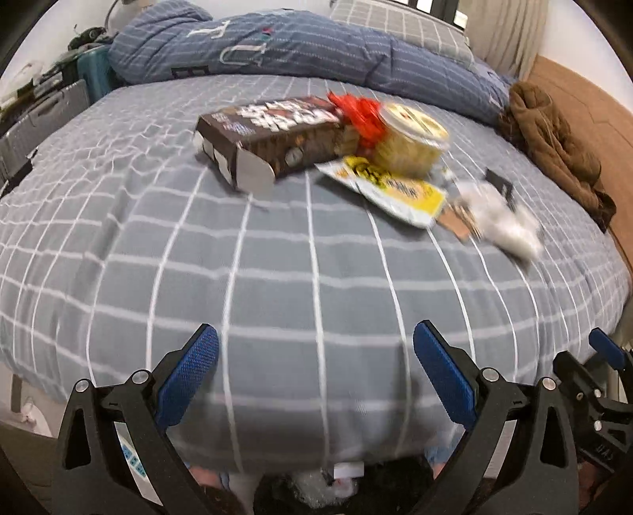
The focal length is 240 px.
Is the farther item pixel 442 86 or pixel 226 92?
pixel 442 86

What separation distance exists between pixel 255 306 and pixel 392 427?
103mm

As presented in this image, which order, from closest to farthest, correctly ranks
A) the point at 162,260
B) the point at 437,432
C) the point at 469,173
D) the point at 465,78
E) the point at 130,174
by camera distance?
the point at 437,432 < the point at 162,260 < the point at 130,174 < the point at 469,173 < the point at 465,78

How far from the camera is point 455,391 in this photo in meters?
0.067

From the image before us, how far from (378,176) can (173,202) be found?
0.623ft

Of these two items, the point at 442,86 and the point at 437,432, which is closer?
the point at 437,432

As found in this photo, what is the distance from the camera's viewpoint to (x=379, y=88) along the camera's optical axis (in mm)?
718

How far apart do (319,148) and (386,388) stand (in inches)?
8.52

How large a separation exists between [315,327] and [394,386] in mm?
57

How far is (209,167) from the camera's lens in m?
0.202

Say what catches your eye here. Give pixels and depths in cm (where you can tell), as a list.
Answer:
- flat yellow packet [395,188]: 21.5 cm
- rolled blue duvet [316,52]: 61.5 cm
- black bin [336,491]
- brown garment [554,146]
- red wrapper [358,113]: 21.9 cm
- brown carton [269,138]: 18.2 cm

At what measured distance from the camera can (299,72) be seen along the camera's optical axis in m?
0.684

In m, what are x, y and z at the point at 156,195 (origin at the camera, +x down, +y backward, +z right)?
(-0.055, -0.171, -0.135)

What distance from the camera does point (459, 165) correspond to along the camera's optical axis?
0.325 m

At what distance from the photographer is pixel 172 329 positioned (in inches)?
4.61

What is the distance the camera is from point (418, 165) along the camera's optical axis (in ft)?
0.748

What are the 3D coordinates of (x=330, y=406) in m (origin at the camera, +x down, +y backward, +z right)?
(0.076, -0.110, 0.009)

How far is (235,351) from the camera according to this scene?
119mm
